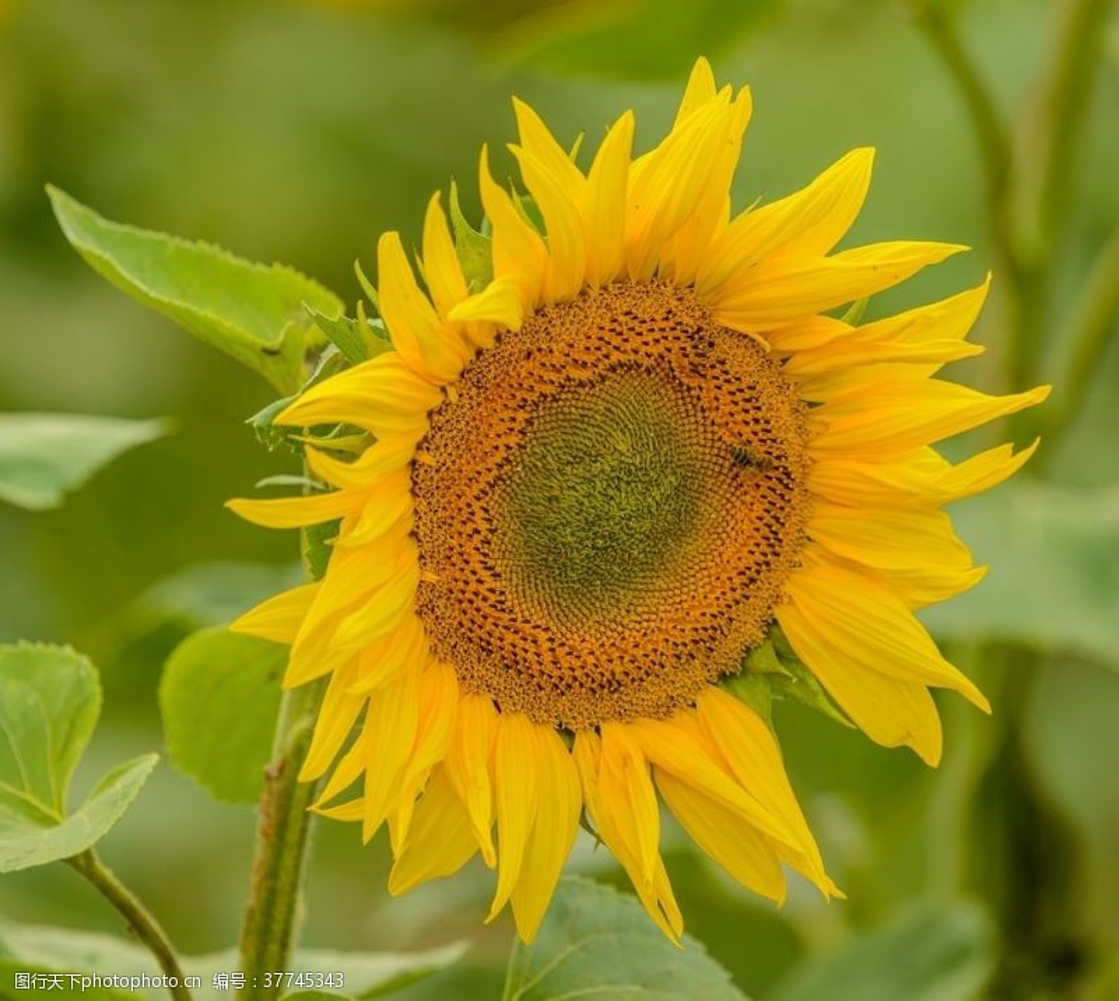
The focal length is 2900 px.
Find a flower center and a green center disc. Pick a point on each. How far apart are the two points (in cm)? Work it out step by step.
Flower center: pixel (610, 508), depth ~ 60.4 cm
Green center disc: pixel (602, 495), depth ~ 60.2 cm
Difference across the image ~ 0.3 cm
Depth difference = 60.4 - 60.2 = 0.2 cm
Distance = sqrt(difference across the image**2 + depth difference**2) = sqrt(0.3**2 + 0.2**2) = 0.4 cm
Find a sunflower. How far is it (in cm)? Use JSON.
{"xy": [630, 515], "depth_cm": 60.5}
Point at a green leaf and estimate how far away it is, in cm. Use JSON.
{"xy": [204, 290], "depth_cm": 60.6}
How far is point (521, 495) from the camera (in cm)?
59.6
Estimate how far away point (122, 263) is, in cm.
59.9
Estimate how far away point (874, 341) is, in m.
0.59
